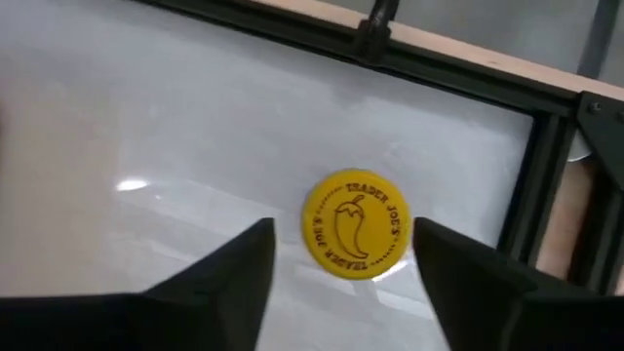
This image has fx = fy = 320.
Query: Range to point (65, 42), in millimeters?
Result: 278 mm from the camera.
Query: Camera-wise, point (395, 158) or point (353, 259), which is closer?
Result: The closer one is point (353, 259).
Query: Determine the distance from point (353, 259) to point (395, 158). I need it in millimeters.
Result: Roughly 136 mm.
Query: Given point (61, 140) and point (330, 220), return the one closer to the camera.
Result: Closer: point (330, 220)
Query: What distance separates point (78, 161) from the camera, in millimeters?
Result: Somewhere near 270 mm.
Query: i need the depth for point (550, 203)
I need it in millimeters.
Result: Depth: 226 mm.
